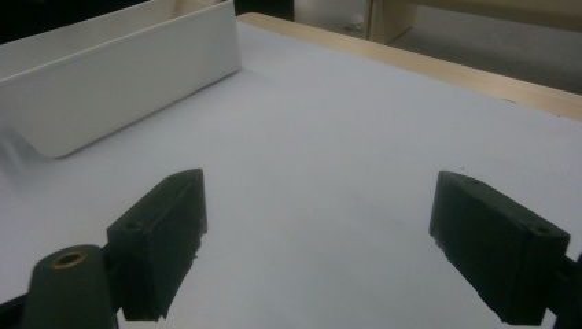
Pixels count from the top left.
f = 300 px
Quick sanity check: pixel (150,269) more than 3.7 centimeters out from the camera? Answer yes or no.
yes
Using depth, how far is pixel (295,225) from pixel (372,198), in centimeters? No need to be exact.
Looks like 7 centimeters.
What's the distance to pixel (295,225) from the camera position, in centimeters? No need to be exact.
It's roughly 23 centimeters from the lens.
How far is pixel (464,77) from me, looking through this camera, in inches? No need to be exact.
Roughly 15 inches.
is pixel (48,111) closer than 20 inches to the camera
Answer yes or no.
yes
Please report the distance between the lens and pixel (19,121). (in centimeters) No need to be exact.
About 27 centimeters.
